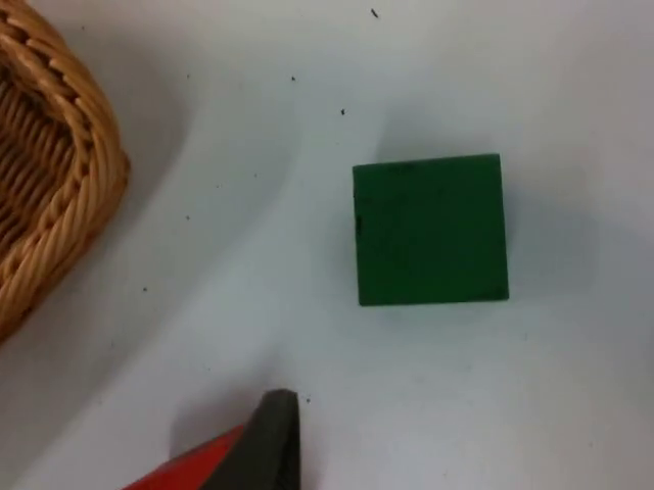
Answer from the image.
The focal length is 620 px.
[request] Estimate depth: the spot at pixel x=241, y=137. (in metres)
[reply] 0.278 metres
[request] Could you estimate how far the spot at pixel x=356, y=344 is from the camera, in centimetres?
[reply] 26.2 centimetres
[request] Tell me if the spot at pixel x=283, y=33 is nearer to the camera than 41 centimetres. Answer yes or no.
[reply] Yes
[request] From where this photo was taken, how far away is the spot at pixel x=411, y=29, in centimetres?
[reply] 26.6 centimetres
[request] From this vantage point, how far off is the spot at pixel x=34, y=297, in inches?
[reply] 10.8 inches
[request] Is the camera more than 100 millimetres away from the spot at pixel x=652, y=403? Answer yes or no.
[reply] Yes
